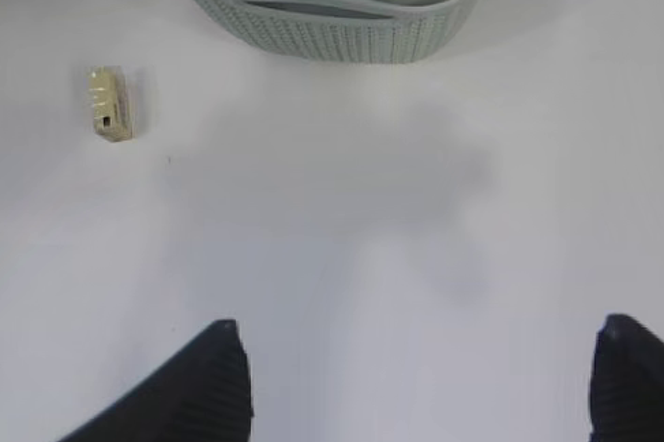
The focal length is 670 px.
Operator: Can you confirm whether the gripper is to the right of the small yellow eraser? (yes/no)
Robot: Yes.
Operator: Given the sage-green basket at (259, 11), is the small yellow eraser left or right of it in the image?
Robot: Left.
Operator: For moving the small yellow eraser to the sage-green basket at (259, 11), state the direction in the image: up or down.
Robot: Up.
